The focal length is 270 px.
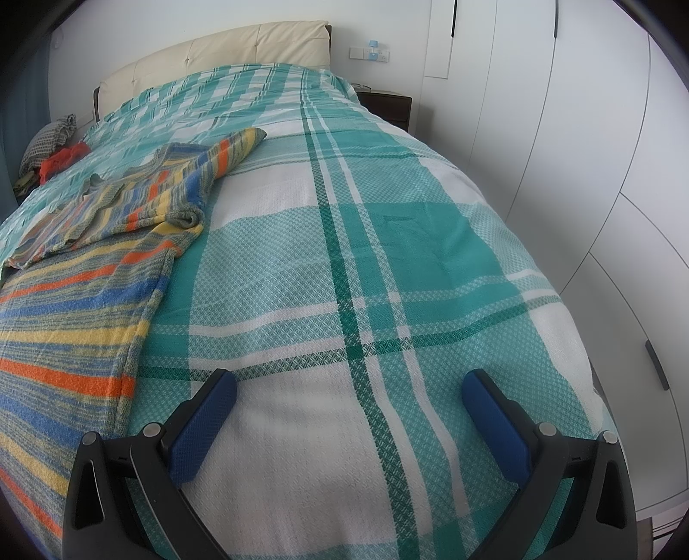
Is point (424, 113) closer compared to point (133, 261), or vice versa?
point (133, 261)

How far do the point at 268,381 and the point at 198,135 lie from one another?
440 millimetres

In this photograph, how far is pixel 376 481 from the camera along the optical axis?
0.068 metres

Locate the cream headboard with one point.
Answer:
(224, 48)

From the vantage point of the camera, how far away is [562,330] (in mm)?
109

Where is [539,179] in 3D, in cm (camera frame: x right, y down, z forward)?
(65.9, -39.7, 66.8)

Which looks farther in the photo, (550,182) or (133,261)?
(550,182)

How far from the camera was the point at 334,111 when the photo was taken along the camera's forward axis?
14.21 inches

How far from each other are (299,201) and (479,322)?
127 millimetres

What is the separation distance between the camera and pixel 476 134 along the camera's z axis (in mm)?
964

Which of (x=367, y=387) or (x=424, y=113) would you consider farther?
(x=424, y=113)

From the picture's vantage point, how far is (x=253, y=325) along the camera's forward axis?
0.338 ft

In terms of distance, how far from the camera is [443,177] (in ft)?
0.640

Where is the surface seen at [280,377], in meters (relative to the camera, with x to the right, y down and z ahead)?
(-0.024, 0.029, 0.090)

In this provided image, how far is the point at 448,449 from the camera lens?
0.076 m

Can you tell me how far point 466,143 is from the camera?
1.066 m

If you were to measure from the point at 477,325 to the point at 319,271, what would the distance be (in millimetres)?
76

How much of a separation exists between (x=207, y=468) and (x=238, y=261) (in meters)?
0.098
